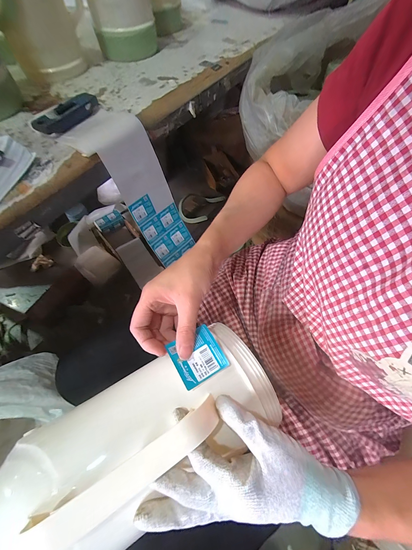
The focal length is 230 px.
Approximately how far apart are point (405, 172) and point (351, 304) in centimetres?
11.3

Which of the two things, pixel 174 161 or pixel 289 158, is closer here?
pixel 289 158

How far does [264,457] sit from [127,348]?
222 mm

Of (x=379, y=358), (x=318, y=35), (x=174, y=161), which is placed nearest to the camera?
(x=379, y=358)

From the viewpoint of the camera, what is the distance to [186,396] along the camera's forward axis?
24.6 centimetres

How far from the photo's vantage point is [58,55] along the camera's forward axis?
610mm

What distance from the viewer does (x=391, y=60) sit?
184 millimetres

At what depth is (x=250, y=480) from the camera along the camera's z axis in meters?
0.20

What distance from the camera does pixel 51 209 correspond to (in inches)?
14.90

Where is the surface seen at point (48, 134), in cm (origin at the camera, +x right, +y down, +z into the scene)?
(-28.9, -25.8, 41.9)

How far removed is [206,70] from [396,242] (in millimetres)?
640

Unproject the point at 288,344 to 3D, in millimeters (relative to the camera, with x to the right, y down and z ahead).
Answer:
(116, 97, 320)

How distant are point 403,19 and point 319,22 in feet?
2.34

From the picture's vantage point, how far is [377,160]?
190 millimetres

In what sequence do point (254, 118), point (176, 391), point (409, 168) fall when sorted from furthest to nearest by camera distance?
point (254, 118)
point (176, 391)
point (409, 168)

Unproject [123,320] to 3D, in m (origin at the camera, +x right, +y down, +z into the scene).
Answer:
(-0.311, 0.169, 0.855)

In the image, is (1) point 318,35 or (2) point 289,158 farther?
(1) point 318,35

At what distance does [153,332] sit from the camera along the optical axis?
28.1cm

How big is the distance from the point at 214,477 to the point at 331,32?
105.1 centimetres

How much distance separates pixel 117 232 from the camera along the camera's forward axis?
1077mm

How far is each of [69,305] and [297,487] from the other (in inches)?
33.76

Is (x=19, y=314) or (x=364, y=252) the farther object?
(x=19, y=314)

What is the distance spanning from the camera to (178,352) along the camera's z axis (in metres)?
0.25
